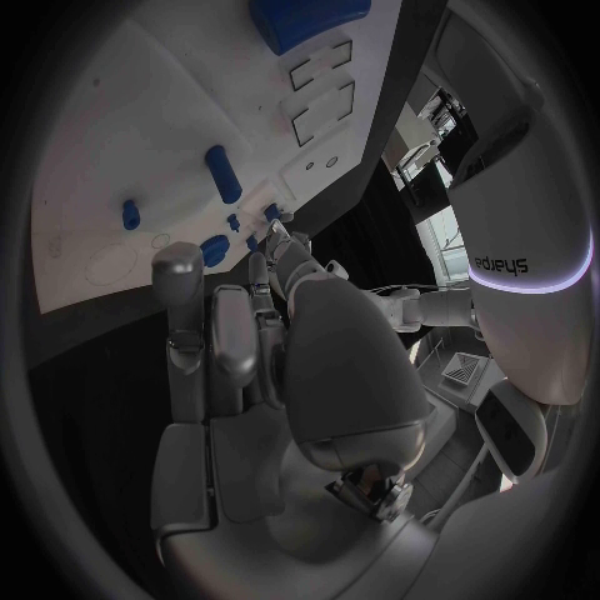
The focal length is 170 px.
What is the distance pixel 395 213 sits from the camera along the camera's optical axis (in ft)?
4.269

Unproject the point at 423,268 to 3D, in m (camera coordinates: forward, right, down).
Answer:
(1.285, 1.186, -0.229)

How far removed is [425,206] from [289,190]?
1.606m

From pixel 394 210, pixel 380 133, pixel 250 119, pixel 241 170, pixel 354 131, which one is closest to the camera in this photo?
pixel 250 119

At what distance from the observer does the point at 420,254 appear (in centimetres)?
127.6

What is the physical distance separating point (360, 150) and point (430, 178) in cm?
143.5

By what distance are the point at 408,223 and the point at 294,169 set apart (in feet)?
5.089

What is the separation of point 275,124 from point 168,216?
0.121 meters

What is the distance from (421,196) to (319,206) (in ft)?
4.715

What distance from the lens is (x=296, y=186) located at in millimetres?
249

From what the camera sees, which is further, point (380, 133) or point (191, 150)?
point (380, 133)

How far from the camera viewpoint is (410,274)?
1.334 meters

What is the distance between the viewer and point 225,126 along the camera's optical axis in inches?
3.48

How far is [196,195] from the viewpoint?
0.126 metres

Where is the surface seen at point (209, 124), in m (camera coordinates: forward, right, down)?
(0.079, -0.057, -0.093)

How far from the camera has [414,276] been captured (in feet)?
4.347

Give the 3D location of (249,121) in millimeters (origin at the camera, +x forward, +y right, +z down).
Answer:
(108, -39, -120)

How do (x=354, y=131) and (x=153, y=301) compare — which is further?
(x=153, y=301)

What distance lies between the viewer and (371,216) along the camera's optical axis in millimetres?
1371

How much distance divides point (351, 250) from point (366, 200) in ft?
1.344

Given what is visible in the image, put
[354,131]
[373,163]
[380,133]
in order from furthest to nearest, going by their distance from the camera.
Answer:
1. [373,163]
2. [380,133]
3. [354,131]

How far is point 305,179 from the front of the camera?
0.242 metres
